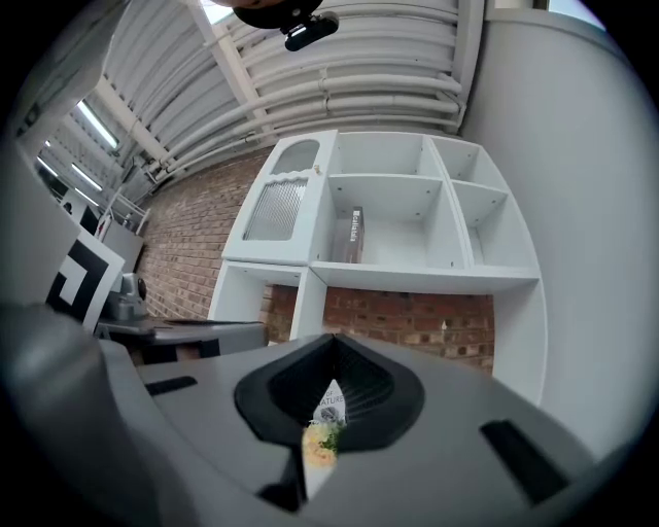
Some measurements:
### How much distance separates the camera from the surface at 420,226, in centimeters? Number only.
61.9

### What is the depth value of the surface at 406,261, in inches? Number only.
22.9

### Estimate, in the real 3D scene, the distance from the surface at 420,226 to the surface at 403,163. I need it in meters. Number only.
0.342

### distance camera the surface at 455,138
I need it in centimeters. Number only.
90.8

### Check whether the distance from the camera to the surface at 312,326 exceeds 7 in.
Yes.

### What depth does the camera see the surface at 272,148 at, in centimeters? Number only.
124.3

